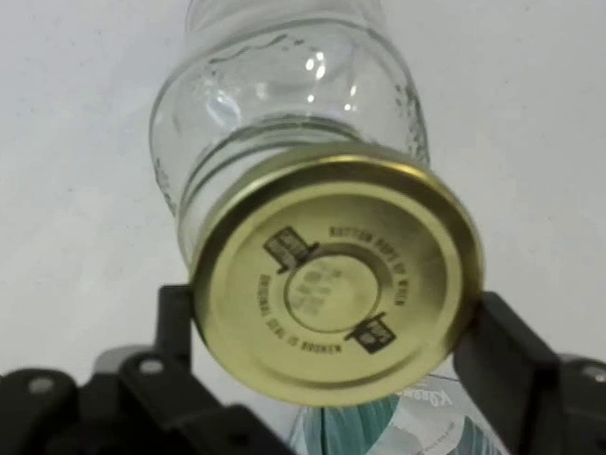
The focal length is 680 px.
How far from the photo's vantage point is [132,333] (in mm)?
430

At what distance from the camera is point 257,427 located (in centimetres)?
9.6

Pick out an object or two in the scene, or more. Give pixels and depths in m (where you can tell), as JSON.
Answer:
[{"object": "gold lid", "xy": [338, 277], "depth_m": 0.158}, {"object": "glass jar", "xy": [290, 82]}, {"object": "teal tissue box", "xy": [414, 432], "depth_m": 0.398}]

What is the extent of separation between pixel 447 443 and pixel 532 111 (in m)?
0.186

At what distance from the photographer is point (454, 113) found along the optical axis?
1.145ft

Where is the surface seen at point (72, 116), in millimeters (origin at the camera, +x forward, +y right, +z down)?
(342, -119, -58)

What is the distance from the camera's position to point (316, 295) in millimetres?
159

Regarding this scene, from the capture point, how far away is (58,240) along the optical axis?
1.270 feet

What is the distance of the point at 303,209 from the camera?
151 millimetres

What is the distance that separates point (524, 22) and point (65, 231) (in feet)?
0.856

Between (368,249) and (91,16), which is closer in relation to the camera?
(368,249)

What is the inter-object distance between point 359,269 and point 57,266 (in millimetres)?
290

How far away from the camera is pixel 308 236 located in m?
0.154

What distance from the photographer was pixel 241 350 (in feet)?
0.530

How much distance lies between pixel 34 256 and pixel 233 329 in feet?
0.905

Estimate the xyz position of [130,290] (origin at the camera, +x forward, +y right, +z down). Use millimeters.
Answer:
(409, -106, 39)

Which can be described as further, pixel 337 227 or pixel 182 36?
pixel 182 36

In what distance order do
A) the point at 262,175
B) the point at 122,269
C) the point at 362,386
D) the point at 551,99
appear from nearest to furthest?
the point at 262,175
the point at 362,386
the point at 551,99
the point at 122,269
